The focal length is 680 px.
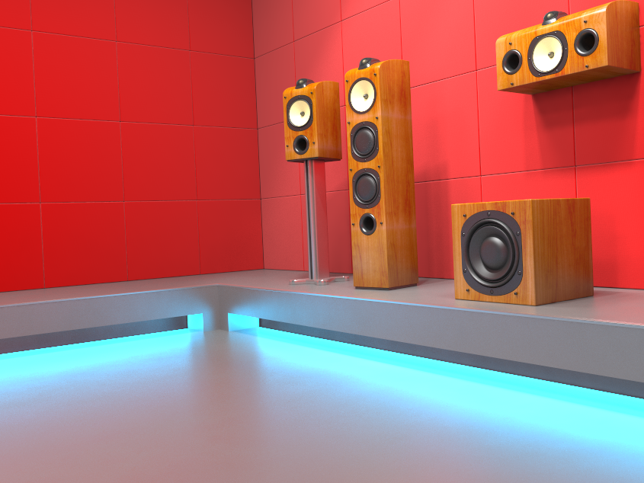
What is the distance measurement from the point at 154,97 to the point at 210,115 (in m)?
0.41

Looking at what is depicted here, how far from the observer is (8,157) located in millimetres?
3821

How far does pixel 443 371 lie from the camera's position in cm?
248

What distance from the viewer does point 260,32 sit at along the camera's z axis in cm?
471

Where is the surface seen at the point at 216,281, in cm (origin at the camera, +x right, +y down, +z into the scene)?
(-61, 23, 391)

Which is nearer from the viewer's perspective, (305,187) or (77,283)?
(305,187)

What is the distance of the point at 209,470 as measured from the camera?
157 centimetres

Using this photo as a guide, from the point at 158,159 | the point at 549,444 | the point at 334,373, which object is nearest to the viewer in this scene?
the point at 549,444

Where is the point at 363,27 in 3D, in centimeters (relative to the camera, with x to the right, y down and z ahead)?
(23, -122, 383)

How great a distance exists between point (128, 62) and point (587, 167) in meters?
2.86

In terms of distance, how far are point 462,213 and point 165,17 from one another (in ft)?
9.15

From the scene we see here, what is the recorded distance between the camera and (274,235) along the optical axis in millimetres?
4691

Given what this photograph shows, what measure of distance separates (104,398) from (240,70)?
9.79ft

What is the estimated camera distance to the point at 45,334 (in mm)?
3367

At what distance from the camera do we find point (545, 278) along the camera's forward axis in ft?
7.57

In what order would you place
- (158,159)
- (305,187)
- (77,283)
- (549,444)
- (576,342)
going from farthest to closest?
(158,159)
(77,283)
(305,187)
(576,342)
(549,444)

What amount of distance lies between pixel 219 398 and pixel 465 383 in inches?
32.3

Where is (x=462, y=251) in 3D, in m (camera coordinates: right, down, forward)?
(0.52, 0.04, 2.52)

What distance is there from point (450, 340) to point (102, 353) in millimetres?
1680

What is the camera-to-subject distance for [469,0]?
320cm

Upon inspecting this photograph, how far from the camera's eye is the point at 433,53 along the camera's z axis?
341cm

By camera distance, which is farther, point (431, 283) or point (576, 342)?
point (431, 283)
